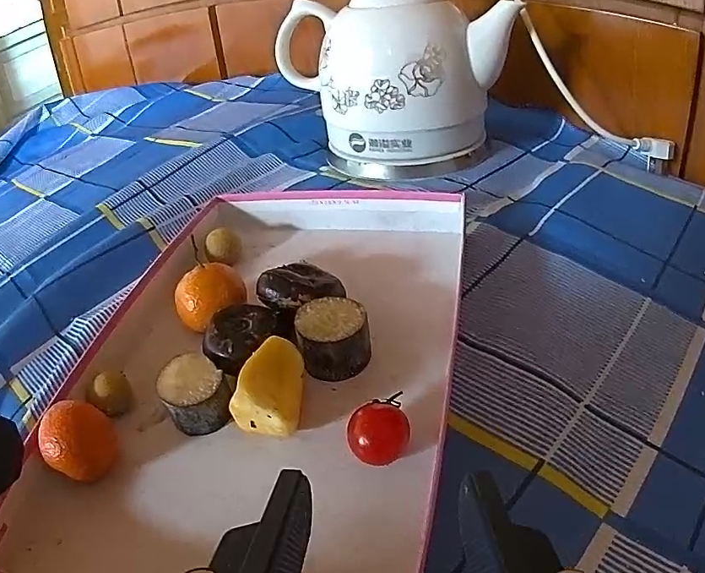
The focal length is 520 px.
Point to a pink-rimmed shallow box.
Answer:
(438,432)

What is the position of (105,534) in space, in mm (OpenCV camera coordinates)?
(-112, 106, 192)

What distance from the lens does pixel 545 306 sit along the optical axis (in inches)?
11.26

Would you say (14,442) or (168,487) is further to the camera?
(168,487)

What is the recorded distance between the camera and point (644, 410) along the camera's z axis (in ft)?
0.726

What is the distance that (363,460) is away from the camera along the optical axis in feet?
0.657

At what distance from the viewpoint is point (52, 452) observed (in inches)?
7.72

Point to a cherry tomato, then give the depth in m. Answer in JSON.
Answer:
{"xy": [379, 432], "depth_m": 0.198}

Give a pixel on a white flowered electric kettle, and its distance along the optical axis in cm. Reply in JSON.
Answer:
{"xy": [404, 94], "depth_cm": 39.3}

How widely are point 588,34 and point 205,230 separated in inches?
16.04

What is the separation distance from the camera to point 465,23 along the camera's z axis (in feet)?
1.292

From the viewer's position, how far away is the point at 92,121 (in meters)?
0.767

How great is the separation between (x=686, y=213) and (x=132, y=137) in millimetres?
684

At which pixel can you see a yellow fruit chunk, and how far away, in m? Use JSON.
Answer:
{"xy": [271, 387], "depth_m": 0.215}

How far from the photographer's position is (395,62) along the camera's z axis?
384 mm

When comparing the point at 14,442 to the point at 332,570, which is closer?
the point at 14,442

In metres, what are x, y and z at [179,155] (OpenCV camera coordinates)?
(-0.199, -0.153, 0.563)

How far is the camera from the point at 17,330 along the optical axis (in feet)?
1.002

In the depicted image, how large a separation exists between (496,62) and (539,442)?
32.2 centimetres

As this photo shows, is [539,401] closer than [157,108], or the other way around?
[539,401]

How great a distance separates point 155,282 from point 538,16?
0.448 m
